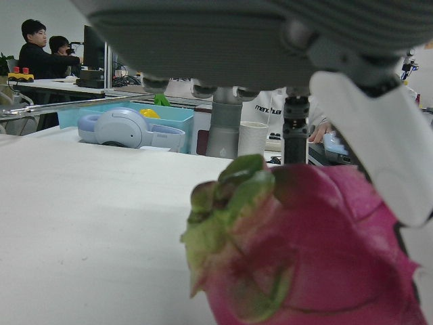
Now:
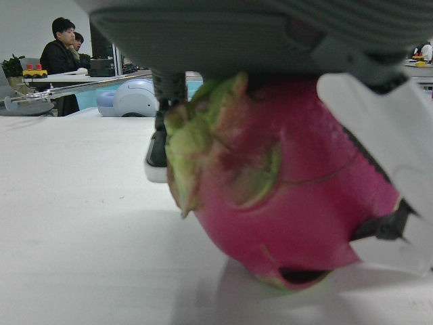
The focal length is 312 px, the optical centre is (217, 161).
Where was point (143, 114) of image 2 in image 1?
[124, 144]
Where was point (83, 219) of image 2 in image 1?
[36, 289]
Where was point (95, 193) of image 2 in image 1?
[56, 249]
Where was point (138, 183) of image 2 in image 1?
[106, 240]
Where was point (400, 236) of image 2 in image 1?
out of view
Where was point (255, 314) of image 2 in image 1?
out of view
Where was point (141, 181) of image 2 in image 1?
[110, 236]
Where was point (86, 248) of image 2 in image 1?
out of view
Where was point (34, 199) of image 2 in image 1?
out of view
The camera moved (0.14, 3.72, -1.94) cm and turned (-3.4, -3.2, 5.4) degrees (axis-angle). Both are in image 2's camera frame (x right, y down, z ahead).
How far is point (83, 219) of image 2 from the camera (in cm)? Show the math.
Match in image 1: (36, 289)
Lens distortion: small
Corrected for the turn = (36, 289) rotated by (3.4, 3.2, -5.4) degrees = (74, 279)
Shift in y = 279 - 219 = 60 px
Pixels from centre = 279 - 161 = 118 px
Depth = (focal length · move down - pixels from centre · move ahead) / shift = (312 · 3.72 - 118 · (-1.94)) / 60 = (1160.64 - (-228.92)) / 60 = 1389.56 / 60 = 23.2 cm
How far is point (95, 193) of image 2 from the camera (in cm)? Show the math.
Match in image 1: (56, 249)
Lens distortion: small
Corrected for the turn = (56, 249) rotated by (3.4, 3.2, -5.4) degrees = (87, 241)
Shift in y = 241 - 193 = 48 px
Pixels from centre = 241 - 161 = 80 px
Depth = (focal length · move down - pixels from centre · move ahead) / shift = (312 · 3.72 - 80 · (-1.94)) / 48 = (1160.64 - (-155.2)) / 48 = 1315.84 / 48 = 27.4 cm
